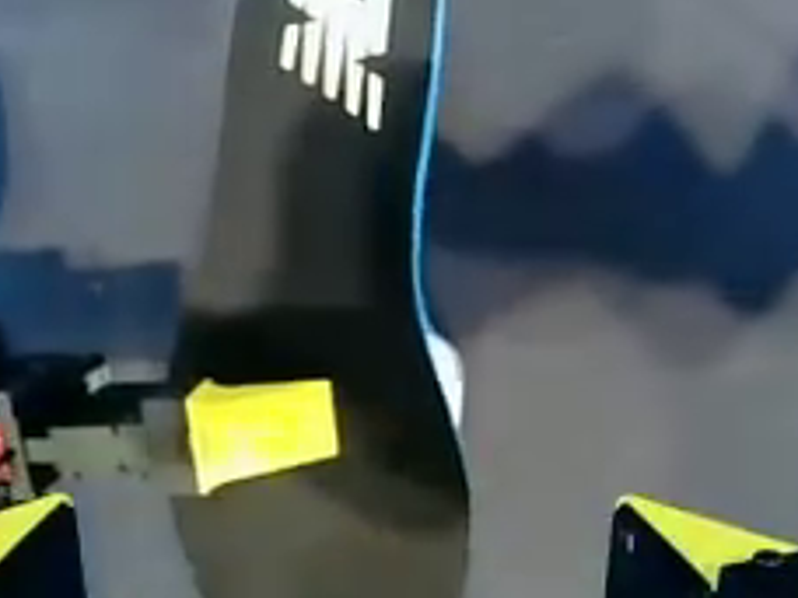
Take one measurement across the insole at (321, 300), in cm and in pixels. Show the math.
Actual span ≈ 6.5 cm
Endpoints: (187, 300), (418, 300)
Span in pixels = 418 - 187 = 231 px
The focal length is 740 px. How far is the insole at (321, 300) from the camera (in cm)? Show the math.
Distance from the camera = focal length · actual span / span in pixels = 740 · 6.5 / 231 = 20.8 cm
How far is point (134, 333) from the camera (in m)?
0.48
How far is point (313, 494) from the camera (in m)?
0.20
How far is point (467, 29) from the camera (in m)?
0.43
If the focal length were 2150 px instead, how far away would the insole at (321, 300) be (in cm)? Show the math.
Distance from the camera = focal length · actual span / span in pixels = 2150 · 6.5 / 231 = 60.5 cm
